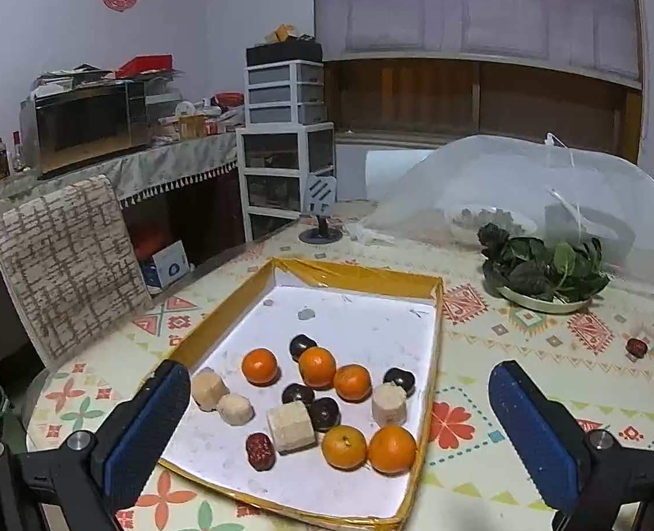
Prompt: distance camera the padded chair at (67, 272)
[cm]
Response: The z-distance from the camera to the padded chair at (67, 272) is 75.3 cm.

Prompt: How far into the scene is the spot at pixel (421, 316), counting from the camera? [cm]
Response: The distance between the lens and the spot at pixel (421, 316) is 41.8 cm.

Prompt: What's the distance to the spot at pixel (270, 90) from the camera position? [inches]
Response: Along the camera's viewing axis, the spot at pixel (270, 90) is 58.9 in out.

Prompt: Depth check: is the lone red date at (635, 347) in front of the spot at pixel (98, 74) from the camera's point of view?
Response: yes

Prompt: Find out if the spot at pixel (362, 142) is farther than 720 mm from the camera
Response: yes

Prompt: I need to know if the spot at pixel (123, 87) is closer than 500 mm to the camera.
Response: no

